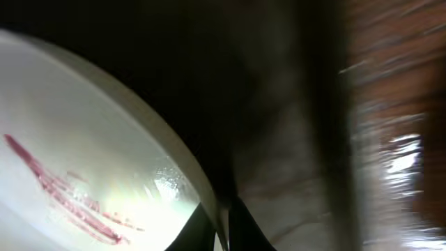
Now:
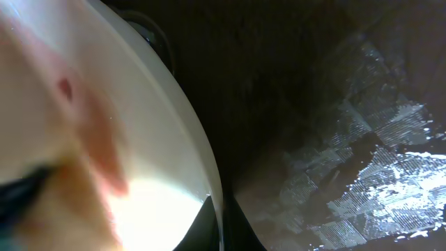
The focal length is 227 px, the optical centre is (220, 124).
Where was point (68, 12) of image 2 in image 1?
out of view
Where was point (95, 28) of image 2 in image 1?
out of view
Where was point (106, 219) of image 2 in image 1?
out of view
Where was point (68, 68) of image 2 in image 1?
out of view
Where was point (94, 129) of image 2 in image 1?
out of view
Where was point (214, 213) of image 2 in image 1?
on the gripper
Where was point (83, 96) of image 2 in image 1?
out of view
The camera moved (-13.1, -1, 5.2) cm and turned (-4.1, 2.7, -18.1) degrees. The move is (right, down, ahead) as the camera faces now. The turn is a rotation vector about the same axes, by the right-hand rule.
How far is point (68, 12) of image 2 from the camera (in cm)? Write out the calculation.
Match in image 1: out of view, so can't triangulate
Depth by eye ≈ 8.7 cm
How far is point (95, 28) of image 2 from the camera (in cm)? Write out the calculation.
Match in image 1: out of view, so can't triangulate
Depth by eye ≈ 8.5 cm
